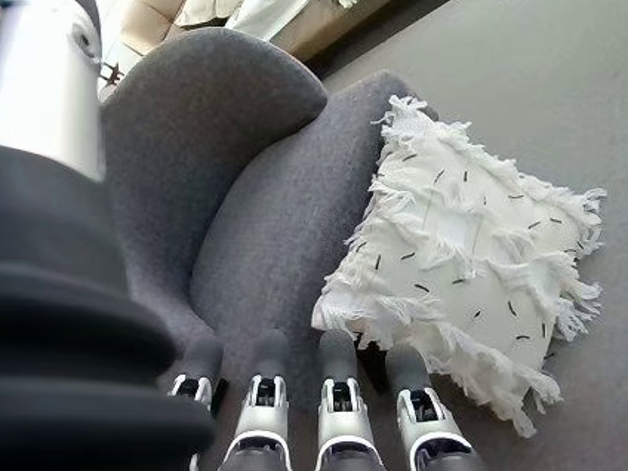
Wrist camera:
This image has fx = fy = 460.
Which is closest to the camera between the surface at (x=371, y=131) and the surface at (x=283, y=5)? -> The surface at (x=371, y=131)
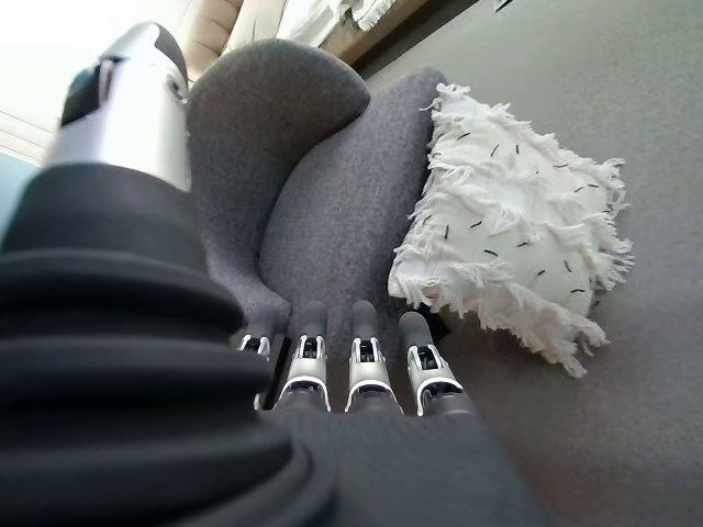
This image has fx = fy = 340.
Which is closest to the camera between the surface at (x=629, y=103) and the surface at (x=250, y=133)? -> The surface at (x=629, y=103)
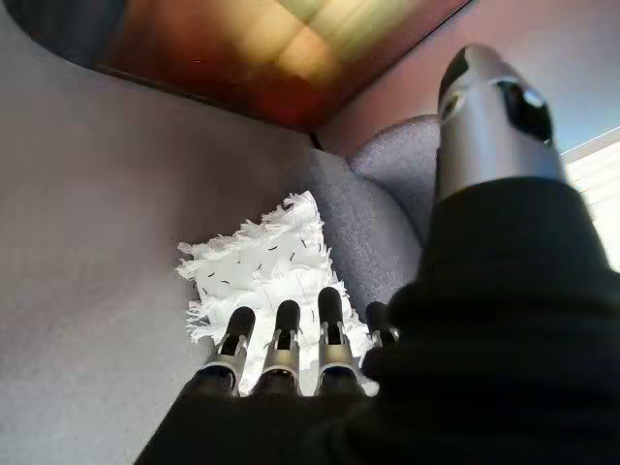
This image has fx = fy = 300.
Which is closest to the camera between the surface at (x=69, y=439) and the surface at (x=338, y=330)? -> The surface at (x=338, y=330)
